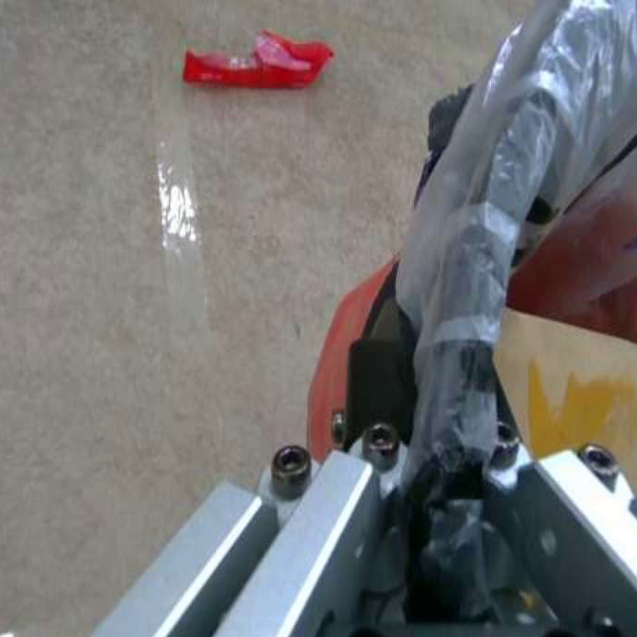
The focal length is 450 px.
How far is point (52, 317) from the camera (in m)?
0.43
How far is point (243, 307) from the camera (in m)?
0.52
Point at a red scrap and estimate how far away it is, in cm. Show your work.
Position in the image: (256, 61)
Edge pixels: (184, 60), (329, 60)
Size in pixels = 329 - 184 = 145 px
Real size ~ 21.8 cm
Depth = focal length * real size / size in pixels = 450 * 21.8 / 145 = 67.7 cm
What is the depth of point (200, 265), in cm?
52.0
